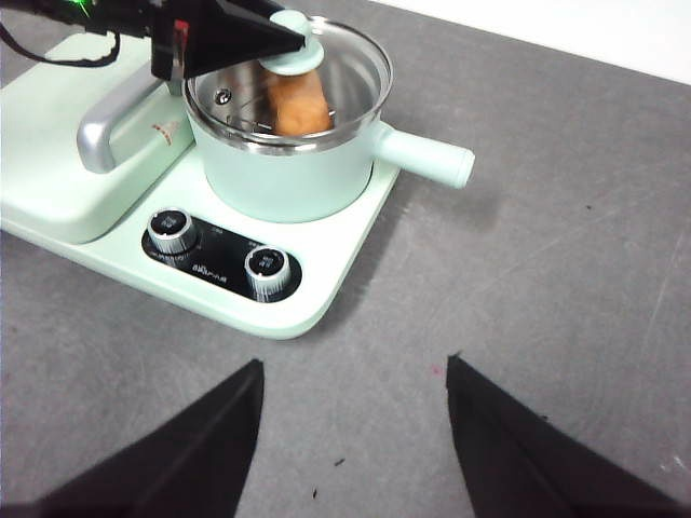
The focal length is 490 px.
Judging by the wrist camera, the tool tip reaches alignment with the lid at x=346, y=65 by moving up.
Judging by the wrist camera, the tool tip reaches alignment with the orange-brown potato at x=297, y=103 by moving up.
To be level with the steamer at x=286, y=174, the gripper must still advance 25.4 centimetres.
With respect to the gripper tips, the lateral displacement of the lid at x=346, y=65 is 0.7 centimetres to the left.
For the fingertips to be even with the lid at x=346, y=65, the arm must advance 32.9 centimetres.
